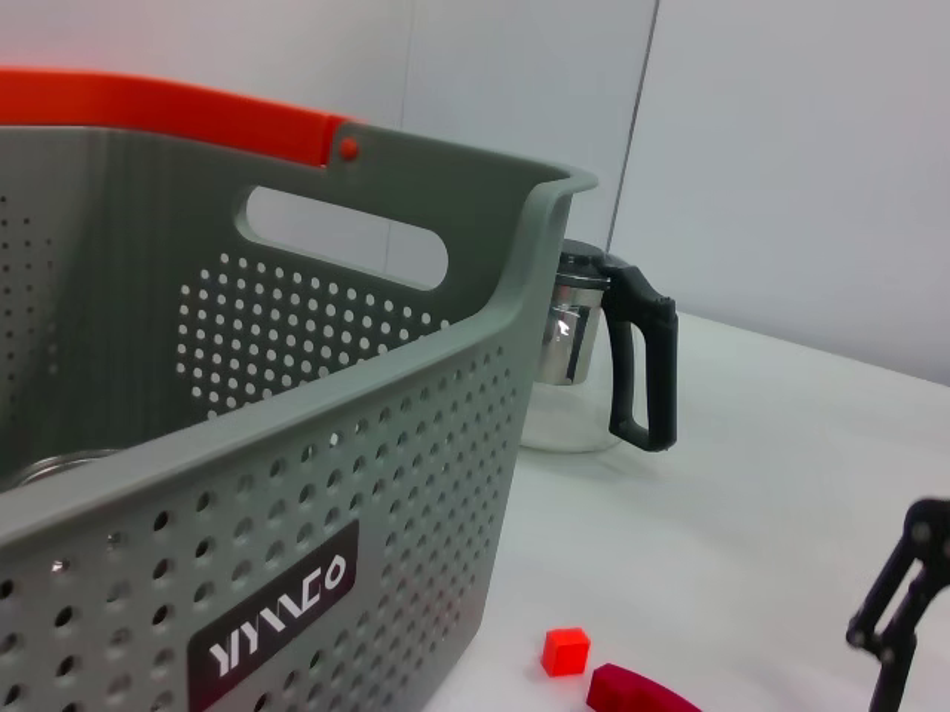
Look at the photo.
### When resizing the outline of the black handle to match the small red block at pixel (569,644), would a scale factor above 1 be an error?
yes

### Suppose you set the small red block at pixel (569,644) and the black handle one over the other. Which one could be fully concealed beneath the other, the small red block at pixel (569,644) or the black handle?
the small red block

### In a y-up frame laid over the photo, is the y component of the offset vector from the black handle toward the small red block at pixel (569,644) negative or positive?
negative

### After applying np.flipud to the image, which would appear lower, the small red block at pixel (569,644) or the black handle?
the black handle

